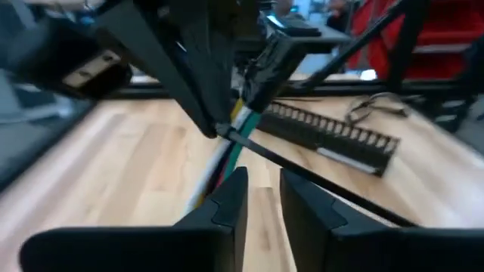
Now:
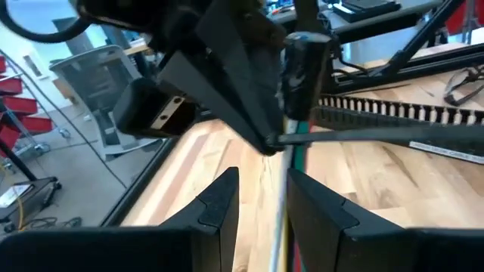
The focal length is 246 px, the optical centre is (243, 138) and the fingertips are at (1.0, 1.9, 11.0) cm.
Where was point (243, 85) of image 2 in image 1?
[201, 61]
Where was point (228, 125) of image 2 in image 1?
[175, 100]
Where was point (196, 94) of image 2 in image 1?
[142, 54]
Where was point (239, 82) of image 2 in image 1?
[196, 56]
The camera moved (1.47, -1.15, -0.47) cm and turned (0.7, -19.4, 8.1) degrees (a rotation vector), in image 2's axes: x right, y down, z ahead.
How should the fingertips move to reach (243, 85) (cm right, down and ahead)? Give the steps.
Match in image 1: (201, 61)
Lens distortion: small
Corrected for the turn = (201, 61) rotated by (-0.7, 19.4, -8.1) degrees = (275, 66)
Parallax in x = 275 - 243 = 32 px
Pixels from centre = 275 - 243 = 32 px
Depth = (focal length · move right - pixels from centre · move ahead) / parallax = (246 · 1.47 - 32 · (-0.47)) / 32 = (361.62 - (-15.04)) / 32 = 376.66 / 32 = 11.8 cm
Right of the camera = (x - centre x) · depth / focal length = (243 - 243) · 11.8 / 246 = 0.0 cm
Down from the camera = (y - centre y) · depth / focal length = (85 - 138) · 11.8 / 246 = -2.5 cm
Offset = (right, down, depth) - fingertips = (0.0, -2.5, 11.8) - (1.0, 1.9, 11.0) = (-1.0, -4.4, 0.8) cm
Between the fingers? no
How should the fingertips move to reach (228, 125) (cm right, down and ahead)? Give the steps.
Match in image 1: (175, 100)
Lens distortion: small
Corrected for the turn = (175, 100) rotated by (-0.7, 19.4, -8.1) degrees = (255, 108)
Parallax in x = 255 - 228 = 27 px
Pixels from centre = 255 - 243 = 12 px
Depth = (focal length · move right - pixels from centre · move ahead) / parallax = (246 · 1.47 - 12 · (-0.47)) / 27 = (361.62 - (-5.64)) / 27 = 367.26 / 27 = 13.6 cm
Right of the camera = (x - centre x) · depth / focal length = (228 - 243) · 13.6 / 246 = -0.8 cm
Down from the camera = (y - centre y) · depth / focal length = (125 - 138) · 13.6 / 246 = -0.7 cm
Offset = (right, down, depth) - fingertips = (-0.8, -0.7, 13.6) - (1.0, 1.9, 11.0) = (-1.8, -2.6, 2.6) cm
Between the fingers? no
